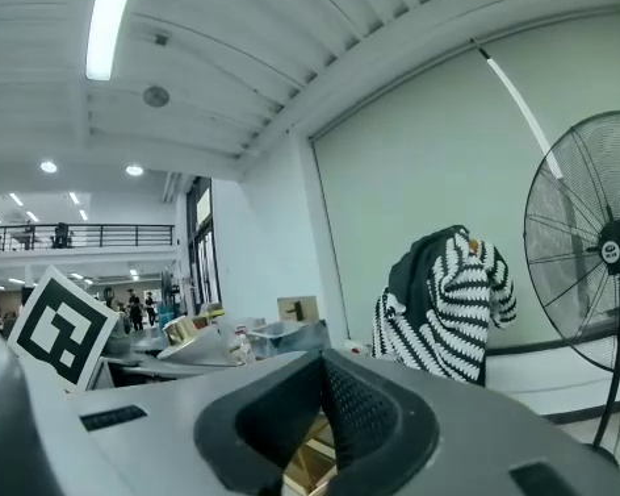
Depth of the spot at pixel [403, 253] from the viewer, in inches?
52 in
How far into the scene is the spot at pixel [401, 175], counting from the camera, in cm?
133 cm
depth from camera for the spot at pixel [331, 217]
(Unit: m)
1.79 m
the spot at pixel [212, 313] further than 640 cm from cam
Nope
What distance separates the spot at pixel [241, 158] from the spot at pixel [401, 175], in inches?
81 in
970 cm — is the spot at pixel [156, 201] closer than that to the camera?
Yep
